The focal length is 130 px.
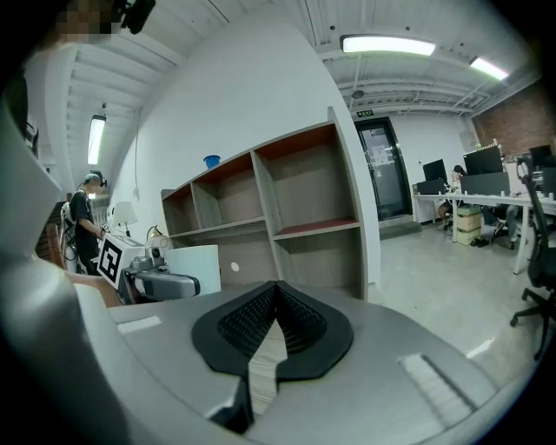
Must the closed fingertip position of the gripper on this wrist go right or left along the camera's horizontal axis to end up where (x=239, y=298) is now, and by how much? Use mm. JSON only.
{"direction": "left", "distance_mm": 17}

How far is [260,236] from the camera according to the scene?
0.548m

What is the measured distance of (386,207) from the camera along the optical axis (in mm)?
2511

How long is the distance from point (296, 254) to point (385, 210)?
3.134 meters

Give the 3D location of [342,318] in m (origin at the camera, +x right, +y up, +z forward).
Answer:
(0.031, -0.048, 0.051)

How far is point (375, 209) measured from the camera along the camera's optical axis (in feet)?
1.283

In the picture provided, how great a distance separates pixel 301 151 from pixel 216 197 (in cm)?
43.1

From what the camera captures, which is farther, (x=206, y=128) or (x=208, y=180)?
(x=206, y=128)

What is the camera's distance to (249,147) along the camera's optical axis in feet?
1.669

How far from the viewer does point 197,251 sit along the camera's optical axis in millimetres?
159

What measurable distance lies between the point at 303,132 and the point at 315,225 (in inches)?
10.84

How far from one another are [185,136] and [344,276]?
3.736ft

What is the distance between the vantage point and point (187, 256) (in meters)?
0.150

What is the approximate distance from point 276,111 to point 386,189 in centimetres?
318.0

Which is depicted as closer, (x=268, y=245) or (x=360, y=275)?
(x=360, y=275)

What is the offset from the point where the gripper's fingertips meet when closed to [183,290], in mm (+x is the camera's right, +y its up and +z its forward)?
(-108, -34, 20)

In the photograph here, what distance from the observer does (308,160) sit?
1.442 feet

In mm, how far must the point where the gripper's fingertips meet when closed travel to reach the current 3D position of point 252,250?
489

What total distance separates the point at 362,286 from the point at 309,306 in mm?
401

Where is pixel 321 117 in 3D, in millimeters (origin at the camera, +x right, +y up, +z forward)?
(158, 372, 398)

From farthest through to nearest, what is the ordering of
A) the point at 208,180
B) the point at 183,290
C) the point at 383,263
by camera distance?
1. the point at 383,263
2. the point at 208,180
3. the point at 183,290

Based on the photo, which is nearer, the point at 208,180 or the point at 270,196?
the point at 270,196

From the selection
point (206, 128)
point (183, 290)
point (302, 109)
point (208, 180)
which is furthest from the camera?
point (206, 128)

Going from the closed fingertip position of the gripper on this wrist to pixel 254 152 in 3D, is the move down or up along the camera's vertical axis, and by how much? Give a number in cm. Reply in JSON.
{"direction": "up", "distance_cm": 25.5}

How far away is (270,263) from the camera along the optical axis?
21.74 inches

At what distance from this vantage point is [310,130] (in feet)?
1.028

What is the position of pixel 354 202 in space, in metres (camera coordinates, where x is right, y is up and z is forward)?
(0.201, 0.045, 0.317)
